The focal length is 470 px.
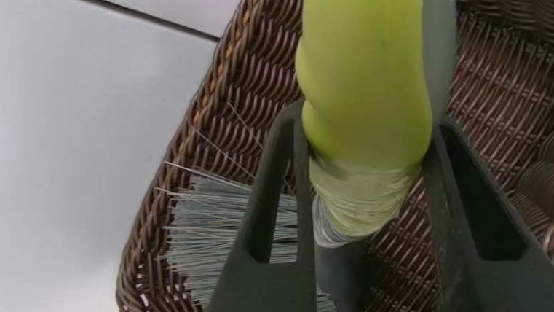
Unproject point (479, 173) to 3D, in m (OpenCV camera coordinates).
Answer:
(0.041, 0.004, 0.092)

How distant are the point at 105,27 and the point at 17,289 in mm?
159

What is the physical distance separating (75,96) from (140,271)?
5.09 inches

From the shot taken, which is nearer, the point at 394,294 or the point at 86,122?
the point at 86,122

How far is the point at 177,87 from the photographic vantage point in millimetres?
275

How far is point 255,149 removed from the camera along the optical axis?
0.31m

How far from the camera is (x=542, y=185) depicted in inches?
8.06

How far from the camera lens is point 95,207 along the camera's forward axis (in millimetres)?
284

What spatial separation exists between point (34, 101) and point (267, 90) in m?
0.12

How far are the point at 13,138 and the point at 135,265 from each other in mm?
114

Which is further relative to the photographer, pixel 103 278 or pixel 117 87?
pixel 103 278

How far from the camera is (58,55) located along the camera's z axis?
223 millimetres

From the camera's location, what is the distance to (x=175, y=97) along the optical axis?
0.28m

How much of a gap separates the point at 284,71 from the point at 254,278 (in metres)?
0.22

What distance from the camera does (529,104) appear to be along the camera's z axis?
24.4 centimetres

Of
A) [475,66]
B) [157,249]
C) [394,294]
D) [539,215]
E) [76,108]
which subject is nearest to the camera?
[539,215]

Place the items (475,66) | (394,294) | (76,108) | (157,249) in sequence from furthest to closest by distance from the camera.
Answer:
(157,249), (394,294), (475,66), (76,108)

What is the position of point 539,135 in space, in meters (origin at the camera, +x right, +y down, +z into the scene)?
(0.143, -0.011, 0.241)

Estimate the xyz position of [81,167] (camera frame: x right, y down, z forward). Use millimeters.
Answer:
(-102, 6, 262)

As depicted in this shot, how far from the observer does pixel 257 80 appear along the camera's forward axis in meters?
0.28

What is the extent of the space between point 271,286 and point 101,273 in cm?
27.1

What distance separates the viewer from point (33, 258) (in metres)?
0.28

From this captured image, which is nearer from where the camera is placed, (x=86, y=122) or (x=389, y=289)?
(x=86, y=122)
